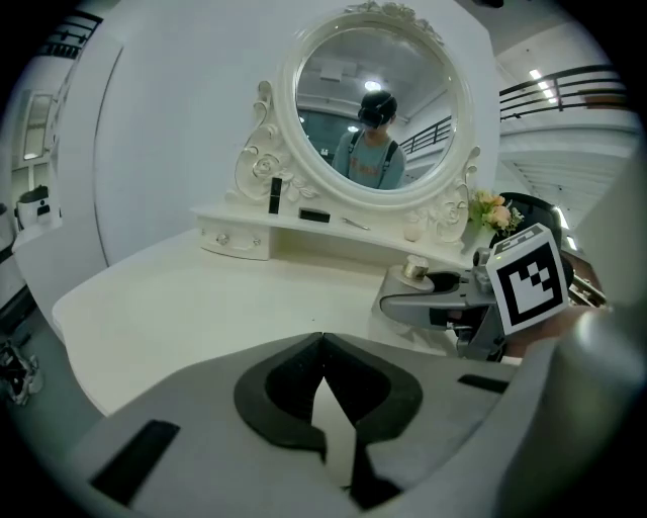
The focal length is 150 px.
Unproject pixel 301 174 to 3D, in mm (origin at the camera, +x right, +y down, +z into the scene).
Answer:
(-47, -190, 322)

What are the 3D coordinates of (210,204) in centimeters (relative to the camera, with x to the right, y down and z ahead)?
(-27.6, -13.1, 32.0)

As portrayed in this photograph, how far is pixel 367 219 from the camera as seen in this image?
35.5 cm

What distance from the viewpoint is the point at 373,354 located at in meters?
0.07

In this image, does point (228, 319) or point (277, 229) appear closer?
point (228, 319)

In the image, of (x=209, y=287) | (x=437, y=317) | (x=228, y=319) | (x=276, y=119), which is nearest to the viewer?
(x=437, y=317)

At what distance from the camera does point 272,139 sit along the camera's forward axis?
0.939 feet

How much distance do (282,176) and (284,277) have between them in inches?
9.20

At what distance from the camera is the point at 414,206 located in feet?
1.11

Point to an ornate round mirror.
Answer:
(374, 107)

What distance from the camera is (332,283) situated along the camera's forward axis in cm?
26.4

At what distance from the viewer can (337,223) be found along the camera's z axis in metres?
0.34

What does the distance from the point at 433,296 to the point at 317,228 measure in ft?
0.65

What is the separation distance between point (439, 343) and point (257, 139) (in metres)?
0.52

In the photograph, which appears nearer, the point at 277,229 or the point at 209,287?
the point at 209,287

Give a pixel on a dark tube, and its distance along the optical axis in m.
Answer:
(275, 193), 0.278 m

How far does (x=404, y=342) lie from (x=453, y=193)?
0.41 meters

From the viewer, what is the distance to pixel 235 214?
0.25m

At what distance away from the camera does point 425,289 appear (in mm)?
159
